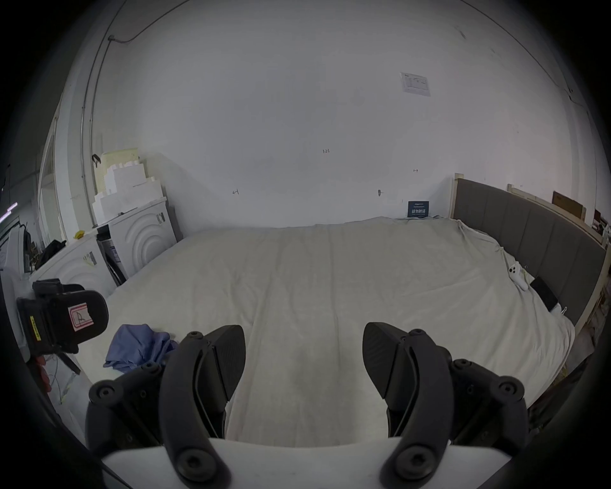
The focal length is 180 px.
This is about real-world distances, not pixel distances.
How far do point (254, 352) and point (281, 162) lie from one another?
1066 millimetres

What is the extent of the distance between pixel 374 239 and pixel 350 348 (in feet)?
1.990

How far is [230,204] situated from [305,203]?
545 mm

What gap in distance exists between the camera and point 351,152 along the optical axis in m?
1.028

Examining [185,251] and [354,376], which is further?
[185,251]

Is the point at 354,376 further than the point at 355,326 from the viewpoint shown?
No

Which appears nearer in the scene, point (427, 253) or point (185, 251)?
point (427, 253)

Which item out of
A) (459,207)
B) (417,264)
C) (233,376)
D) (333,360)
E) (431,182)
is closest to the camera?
(233,376)

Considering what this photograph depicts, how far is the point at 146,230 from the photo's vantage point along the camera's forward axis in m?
0.930

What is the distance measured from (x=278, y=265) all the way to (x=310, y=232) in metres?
0.362

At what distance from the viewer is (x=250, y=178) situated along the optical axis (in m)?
1.143

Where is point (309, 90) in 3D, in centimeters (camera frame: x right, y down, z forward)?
(2.1, -96.4, 86.7)

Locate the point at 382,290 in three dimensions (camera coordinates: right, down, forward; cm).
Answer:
(24.3, 14.3, 52.9)

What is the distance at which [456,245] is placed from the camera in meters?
0.680

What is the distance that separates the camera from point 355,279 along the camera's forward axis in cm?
59.9

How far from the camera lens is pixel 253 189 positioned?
3.857 feet

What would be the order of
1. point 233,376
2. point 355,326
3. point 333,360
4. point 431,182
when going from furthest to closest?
1. point 431,182
2. point 355,326
3. point 333,360
4. point 233,376

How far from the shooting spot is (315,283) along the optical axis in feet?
1.969

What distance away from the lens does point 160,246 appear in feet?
3.505

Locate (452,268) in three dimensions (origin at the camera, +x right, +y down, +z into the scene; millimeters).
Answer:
(569, 92, 546)

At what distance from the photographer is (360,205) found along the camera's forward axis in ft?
3.828

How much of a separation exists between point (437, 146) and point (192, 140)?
1771 mm

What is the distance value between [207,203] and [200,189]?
0.126m
